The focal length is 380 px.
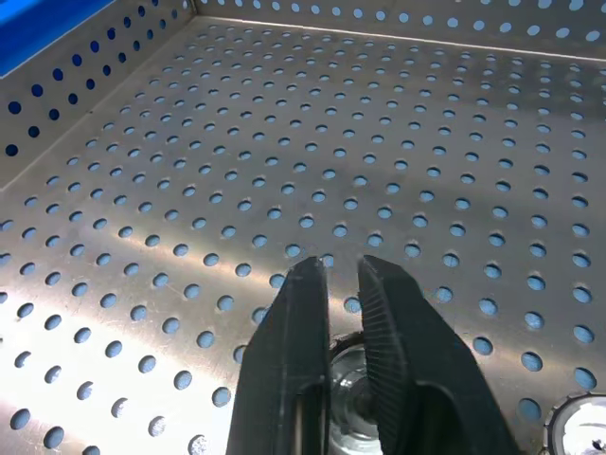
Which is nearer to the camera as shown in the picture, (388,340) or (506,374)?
(388,340)

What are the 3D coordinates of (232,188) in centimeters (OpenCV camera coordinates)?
(-3.4, -2.1, 19.0)

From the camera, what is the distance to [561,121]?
202 millimetres

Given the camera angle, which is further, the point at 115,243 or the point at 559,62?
the point at 559,62

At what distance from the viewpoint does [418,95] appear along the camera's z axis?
0.225 meters

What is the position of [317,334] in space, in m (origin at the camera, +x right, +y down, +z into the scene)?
(0.003, 0.018, 0.065)

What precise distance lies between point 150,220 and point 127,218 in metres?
0.012

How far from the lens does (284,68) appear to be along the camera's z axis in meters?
0.252

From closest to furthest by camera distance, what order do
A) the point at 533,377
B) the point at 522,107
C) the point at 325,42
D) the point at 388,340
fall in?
the point at 388,340, the point at 533,377, the point at 522,107, the point at 325,42

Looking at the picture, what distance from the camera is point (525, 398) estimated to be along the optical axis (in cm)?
12.5

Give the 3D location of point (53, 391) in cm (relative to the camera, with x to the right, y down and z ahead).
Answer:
(-8.9, 5.9, 13.5)

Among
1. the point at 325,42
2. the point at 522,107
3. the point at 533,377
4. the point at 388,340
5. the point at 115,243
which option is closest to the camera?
the point at 388,340

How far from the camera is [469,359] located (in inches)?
2.45

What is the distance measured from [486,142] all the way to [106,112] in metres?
0.229

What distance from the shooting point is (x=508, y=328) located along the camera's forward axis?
0.455 feet

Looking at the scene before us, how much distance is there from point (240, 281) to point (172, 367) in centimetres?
4.2

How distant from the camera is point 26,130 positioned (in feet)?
0.672

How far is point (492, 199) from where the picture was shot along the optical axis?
175 mm

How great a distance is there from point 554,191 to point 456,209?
4.8 cm

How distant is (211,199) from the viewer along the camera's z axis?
0.188 m

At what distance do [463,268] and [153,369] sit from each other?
0.421 feet

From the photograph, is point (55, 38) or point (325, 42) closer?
point (55, 38)

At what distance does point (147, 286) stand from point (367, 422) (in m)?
0.107
